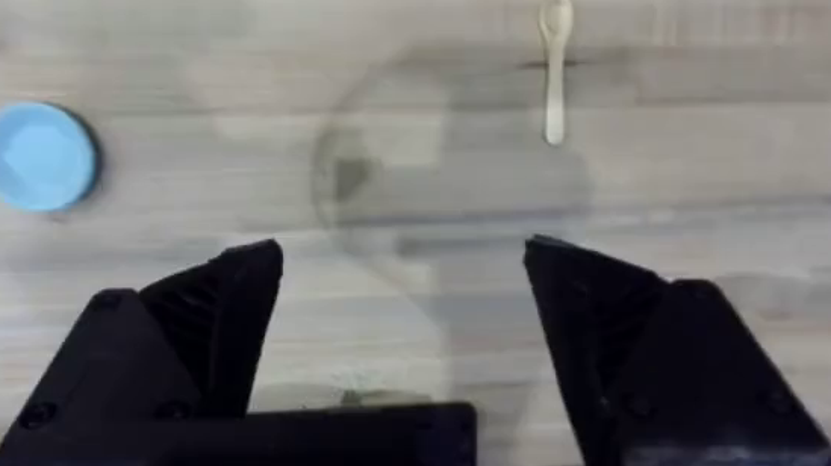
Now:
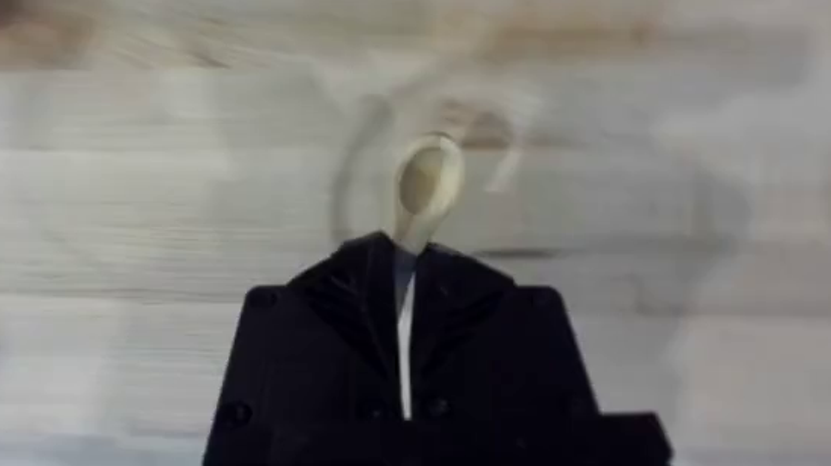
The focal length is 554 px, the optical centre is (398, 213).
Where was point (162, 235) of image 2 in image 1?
[275, 58]
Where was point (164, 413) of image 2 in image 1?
[274, 213]
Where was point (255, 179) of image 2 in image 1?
[353, 9]
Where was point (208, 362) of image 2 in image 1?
[312, 166]
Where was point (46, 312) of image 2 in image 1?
[170, 131]
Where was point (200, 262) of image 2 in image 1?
[307, 81]
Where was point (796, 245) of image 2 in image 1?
[743, 52]
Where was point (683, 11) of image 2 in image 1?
out of view
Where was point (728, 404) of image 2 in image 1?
[699, 172]
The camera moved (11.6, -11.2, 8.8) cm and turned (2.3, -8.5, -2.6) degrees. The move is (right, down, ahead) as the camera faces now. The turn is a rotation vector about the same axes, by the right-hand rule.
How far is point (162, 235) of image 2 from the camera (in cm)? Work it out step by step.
Same point in image 1: (275, 58)
Lens distortion: small
With the camera's turn undone = (275, 58) rotated by (-2.3, 8.5, 2.6) degrees = (366, 81)
Parallax in x = 366 - 162 = 204 px
Pixels from centre = 366 - 398 = -32 px
Depth = (focal length * move right - pixels from centre * move ahead) / parallax = (554 * 11.6 - (-32) * 8.8) / 204 = (6426.4 - (-281.6)) / 204 = 6708 / 204 = 32.9 cm
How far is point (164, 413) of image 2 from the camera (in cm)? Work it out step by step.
Same point in image 1: (274, 213)
Lens distortion: small
With the camera's turn undone = (274, 213) rotated by (-2.3, 8.5, 2.6) degrees = (358, 231)
Parallax in x = 358 - 164 = 194 px
Pixels from centre = 358 - 398 = -40 px
Depth = (focal length * move right - pixels from centre * move ahead) / parallax = (554 * 11.6 - (-40) * 8.8) / 194 = (6426.4 - (-352)) / 194 = 6778.4 / 194 = 34.9 cm
